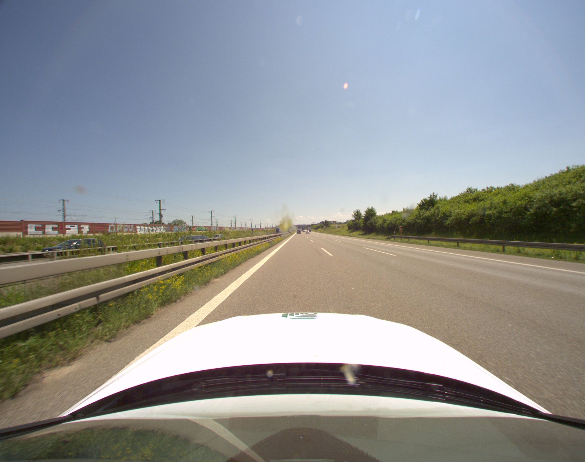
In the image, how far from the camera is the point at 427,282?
20.4ft

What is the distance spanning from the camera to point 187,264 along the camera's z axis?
630 centimetres

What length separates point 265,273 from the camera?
7887mm

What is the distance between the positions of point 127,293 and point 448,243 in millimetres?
22146

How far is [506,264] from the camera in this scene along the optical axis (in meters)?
9.31

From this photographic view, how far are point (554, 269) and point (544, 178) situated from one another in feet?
78.6

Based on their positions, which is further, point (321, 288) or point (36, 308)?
point (321, 288)

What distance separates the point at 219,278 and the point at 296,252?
8.29 meters

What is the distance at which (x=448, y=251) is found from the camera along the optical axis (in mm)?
14645

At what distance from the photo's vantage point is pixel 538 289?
17.5 ft

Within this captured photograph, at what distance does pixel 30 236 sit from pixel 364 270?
45.9 meters

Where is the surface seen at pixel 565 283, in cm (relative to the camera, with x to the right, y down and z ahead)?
(725, 144, 590)

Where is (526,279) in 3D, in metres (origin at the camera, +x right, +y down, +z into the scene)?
(6.87, 1.46, 6.54)

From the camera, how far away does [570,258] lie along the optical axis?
1014 cm

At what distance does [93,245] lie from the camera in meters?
5.56

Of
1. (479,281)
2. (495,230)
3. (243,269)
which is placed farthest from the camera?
(495,230)

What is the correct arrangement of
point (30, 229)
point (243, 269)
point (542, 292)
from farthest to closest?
point (30, 229) → point (243, 269) → point (542, 292)

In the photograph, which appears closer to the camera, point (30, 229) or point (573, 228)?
point (573, 228)

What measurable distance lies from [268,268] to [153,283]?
15.6ft

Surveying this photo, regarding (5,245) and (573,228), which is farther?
(5,245)

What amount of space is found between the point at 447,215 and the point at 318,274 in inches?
1326

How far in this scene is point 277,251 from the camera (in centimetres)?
1641

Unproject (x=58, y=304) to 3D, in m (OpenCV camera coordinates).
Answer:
(-3.15, 0.98, 2.89)
